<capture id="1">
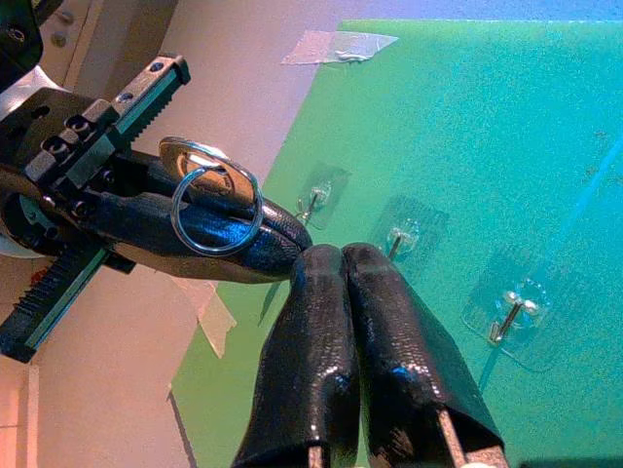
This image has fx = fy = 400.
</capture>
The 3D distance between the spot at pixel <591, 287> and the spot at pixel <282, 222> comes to 171 mm.
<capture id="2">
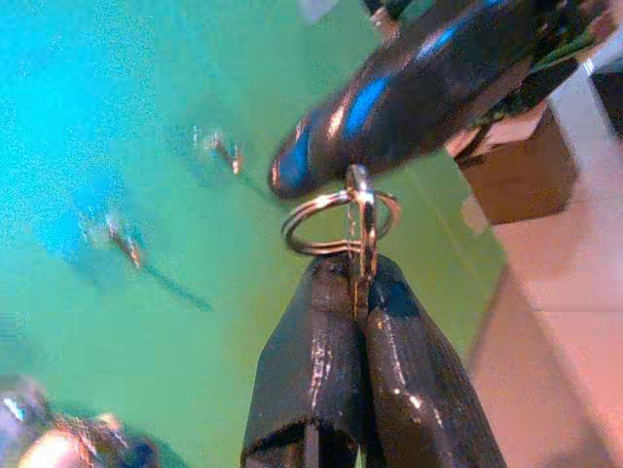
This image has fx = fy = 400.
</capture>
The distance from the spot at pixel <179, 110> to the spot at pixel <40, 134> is 81 mm.
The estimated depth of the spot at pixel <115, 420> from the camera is 207 mm.
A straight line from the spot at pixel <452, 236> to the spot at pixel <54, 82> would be 365 mm long.
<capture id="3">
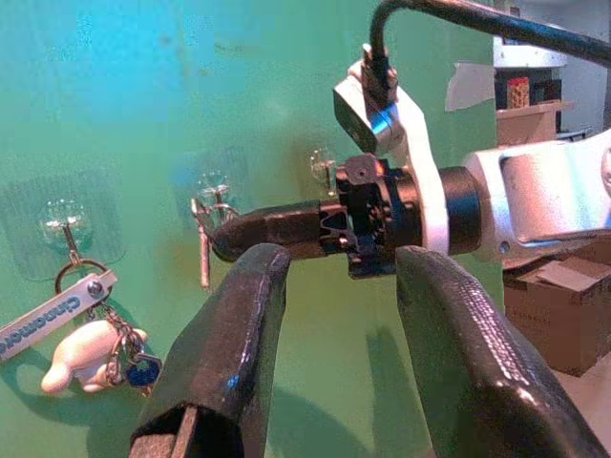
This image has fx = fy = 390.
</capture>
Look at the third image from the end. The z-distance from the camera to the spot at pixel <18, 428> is 918 mm.
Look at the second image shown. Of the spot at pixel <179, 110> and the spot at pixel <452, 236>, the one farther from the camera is the spot at pixel <452, 236>.
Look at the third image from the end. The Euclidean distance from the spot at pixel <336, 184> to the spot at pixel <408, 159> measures 73 mm.
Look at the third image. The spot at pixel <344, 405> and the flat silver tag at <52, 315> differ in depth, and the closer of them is the flat silver tag at <52, 315>.
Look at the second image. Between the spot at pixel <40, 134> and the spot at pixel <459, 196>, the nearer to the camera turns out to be the spot at pixel <40, 134>.
